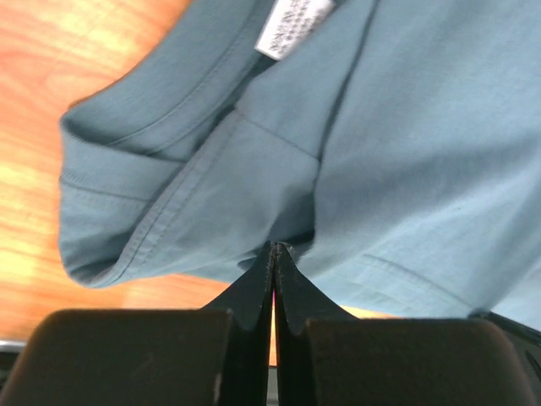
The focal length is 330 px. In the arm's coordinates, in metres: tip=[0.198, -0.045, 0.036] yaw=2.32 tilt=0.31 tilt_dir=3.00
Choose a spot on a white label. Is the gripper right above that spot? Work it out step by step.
White label: at (293, 19)
Spot straight below the gripper: (266, 228)
Offset right in the picture ≈ 0.011 m
Offset up in the picture ≈ 0.090 m
Picture right, in the arm's axes = (cos(yaw), sin(yaw)) = (cos(2.32), sin(2.32)) = (-0.681, 0.732)
Picture up, in the arm's axes = (-sin(yaw), cos(yaw)) = (-0.732, -0.681)
Move = offset right × picture right + offset up × picture up = 0.011 × (-0.681, 0.732) + 0.090 × (-0.732, -0.681) = (-0.073, -0.053) m
Goal = tip + move = (0.198, -0.045) + (-0.073, -0.053) = (0.125, -0.098) m
Length of the move = √((-0.073)² + (-0.053)²) = 0.090 m
Lined up (within 0.02 m)? 0.090 ≥ 0.02, so no
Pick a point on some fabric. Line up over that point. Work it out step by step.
Fabric: at (380, 150)
Spot straight below the gripper: (266, 228)
Offset right in the picture ≈ 0.055 m
Offset up in the picture ≈ 0.035 m
Picture right, in the arm's axes = (cos(yaw), sin(yaw)) = (cos(2.32), sin(2.32)) = (-0.681, 0.732)
Picture up, in the arm's axes = (-sin(yaw), cos(yaw)) = (-0.732, -0.681)
Move = offset right × picture right + offset up × picture up = 0.055 × (-0.681, 0.732) + 0.035 × (-0.732, -0.681) = (-0.063, 0.016) m
Goal = tip + move = (0.198, -0.045) + (-0.063, 0.016) = (0.135, -0.029) m
Length of the move = √((-0.063)² + 0.016²) = 0.065 m
Lined up already (within 0.02 m)? 0.065 ≥ 0.02, so no
